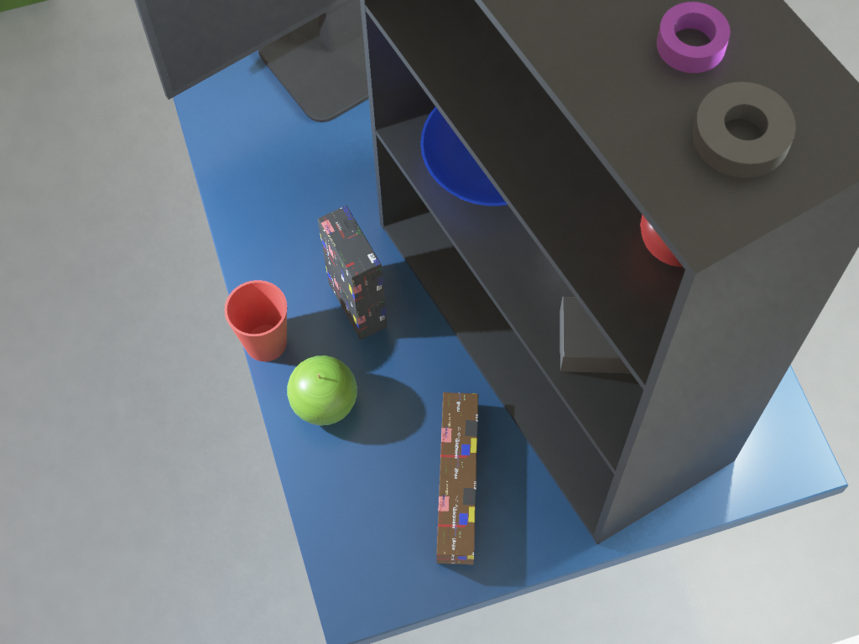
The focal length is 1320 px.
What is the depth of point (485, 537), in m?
1.552
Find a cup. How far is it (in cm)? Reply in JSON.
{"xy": [258, 317], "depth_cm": 165.4}
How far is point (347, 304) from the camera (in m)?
1.630
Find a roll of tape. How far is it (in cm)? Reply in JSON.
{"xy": [700, 22], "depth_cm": 101.9}
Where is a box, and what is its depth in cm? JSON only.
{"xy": [457, 479], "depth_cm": 154.5}
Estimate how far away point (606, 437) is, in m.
1.356
